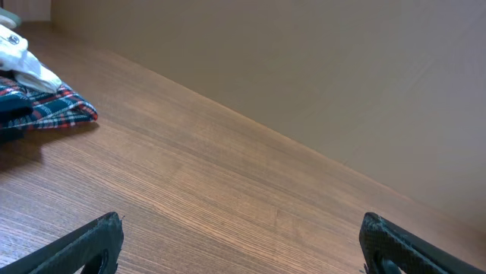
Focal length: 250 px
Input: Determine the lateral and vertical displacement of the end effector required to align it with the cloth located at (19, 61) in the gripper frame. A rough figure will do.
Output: 24 centimetres to the left and 3 centimetres up
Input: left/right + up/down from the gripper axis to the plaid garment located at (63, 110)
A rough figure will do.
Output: 23 centimetres to the left and 4 centimetres down
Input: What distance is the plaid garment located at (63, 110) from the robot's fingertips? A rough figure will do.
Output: 33 centimetres
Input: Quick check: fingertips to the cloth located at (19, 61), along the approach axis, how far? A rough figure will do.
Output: 20 centimetres
